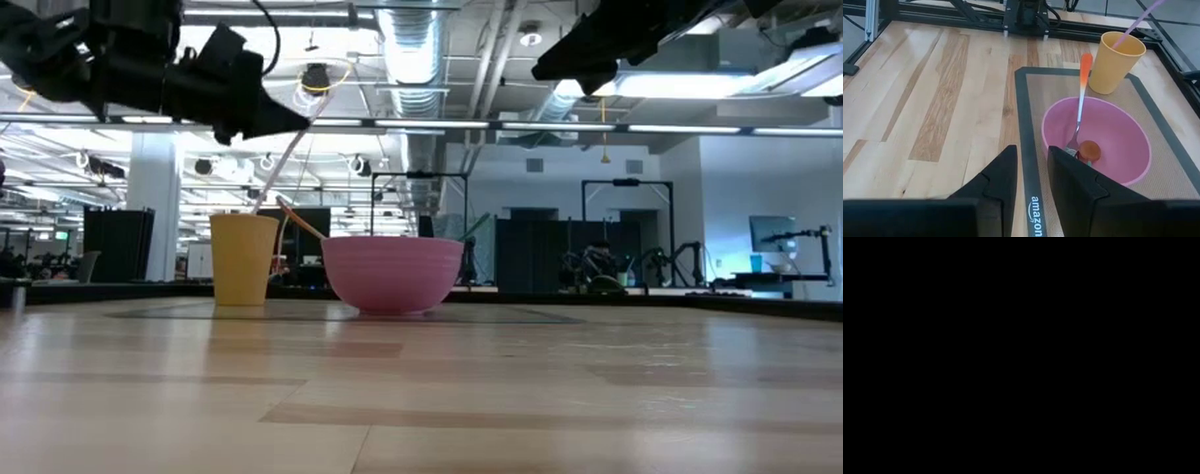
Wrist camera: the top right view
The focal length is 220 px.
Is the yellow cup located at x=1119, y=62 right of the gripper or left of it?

right

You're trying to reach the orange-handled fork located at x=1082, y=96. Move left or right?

right

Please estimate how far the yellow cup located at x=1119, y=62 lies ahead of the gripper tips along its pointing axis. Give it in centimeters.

30.7 centimeters

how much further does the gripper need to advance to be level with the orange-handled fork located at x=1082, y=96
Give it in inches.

9.2 inches

